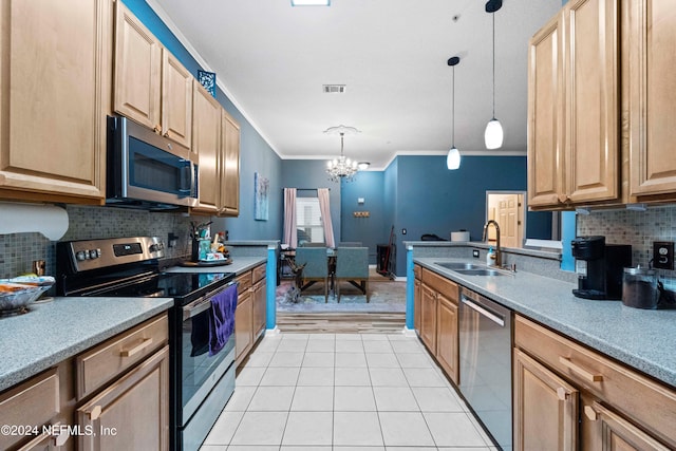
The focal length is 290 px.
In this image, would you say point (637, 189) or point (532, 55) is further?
point (532, 55)

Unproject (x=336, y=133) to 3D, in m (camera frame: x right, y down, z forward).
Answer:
(-0.03, -1.67, 5.24)

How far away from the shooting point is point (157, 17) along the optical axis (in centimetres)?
221

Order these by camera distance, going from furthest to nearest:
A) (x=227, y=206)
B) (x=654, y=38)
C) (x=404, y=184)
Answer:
(x=404, y=184)
(x=227, y=206)
(x=654, y=38)

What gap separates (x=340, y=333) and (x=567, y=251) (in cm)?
235

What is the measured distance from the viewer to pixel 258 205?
4844 mm

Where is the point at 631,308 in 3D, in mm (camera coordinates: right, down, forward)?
(1229, 350, 1207)

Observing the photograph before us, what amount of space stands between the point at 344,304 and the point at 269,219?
2.46m

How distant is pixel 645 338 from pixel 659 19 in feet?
3.61

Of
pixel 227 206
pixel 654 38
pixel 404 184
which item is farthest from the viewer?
pixel 404 184

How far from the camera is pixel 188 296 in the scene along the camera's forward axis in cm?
139

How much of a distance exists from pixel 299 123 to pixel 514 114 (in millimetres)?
3324

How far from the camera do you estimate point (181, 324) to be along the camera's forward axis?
1349 mm

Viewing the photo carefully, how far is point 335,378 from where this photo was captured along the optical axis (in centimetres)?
232

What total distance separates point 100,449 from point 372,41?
3.10m

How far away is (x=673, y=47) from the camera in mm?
977

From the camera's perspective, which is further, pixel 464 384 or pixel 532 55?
pixel 464 384

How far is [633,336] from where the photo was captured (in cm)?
91

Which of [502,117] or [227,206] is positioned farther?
[502,117]

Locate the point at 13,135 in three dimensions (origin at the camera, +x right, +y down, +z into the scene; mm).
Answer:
(-1052, -291, 933)

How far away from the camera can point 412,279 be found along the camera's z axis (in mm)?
3311

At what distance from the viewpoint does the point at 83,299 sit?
1.29 metres

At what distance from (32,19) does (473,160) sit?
6.85 meters
